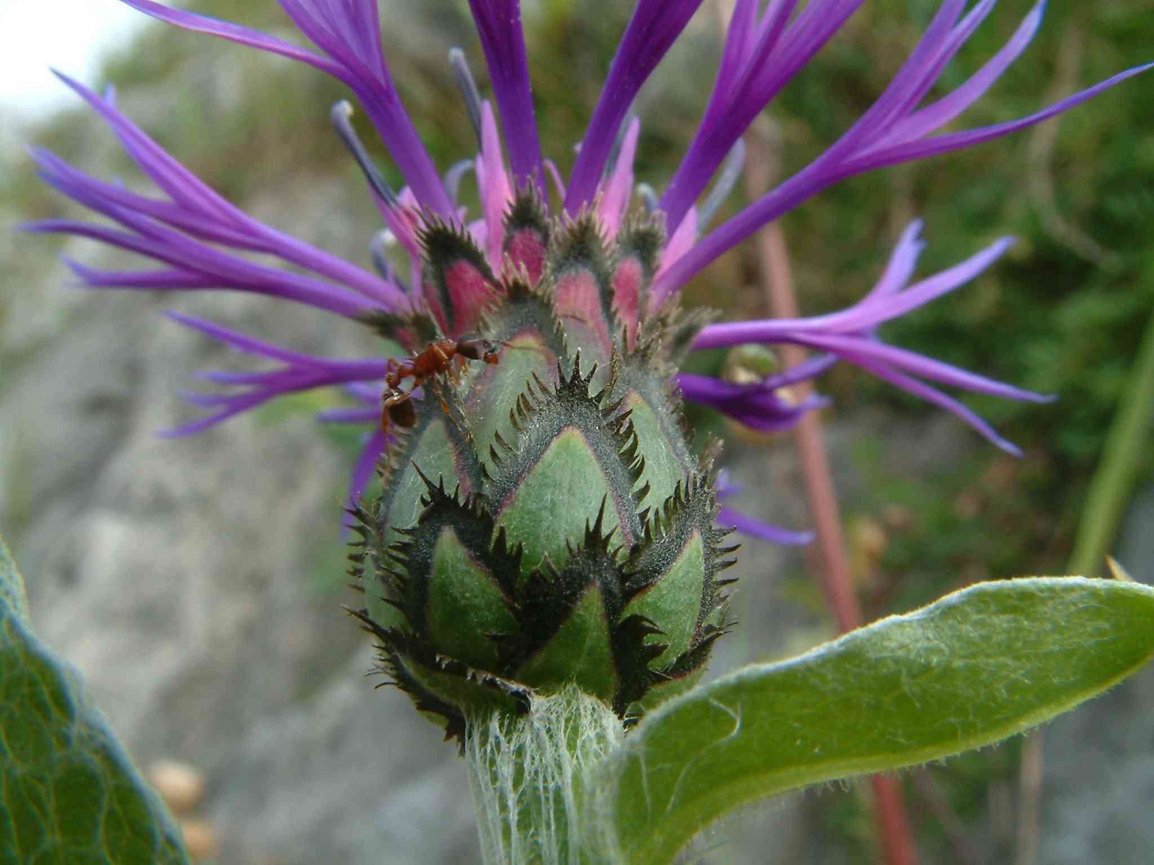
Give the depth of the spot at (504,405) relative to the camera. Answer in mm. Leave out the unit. 60
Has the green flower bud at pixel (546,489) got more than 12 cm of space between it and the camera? no
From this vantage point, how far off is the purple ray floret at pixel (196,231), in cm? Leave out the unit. 7.2
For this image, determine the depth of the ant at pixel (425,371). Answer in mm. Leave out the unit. 62
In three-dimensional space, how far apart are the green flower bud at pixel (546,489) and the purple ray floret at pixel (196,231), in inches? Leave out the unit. 1.0
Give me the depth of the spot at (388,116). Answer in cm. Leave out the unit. 6.8
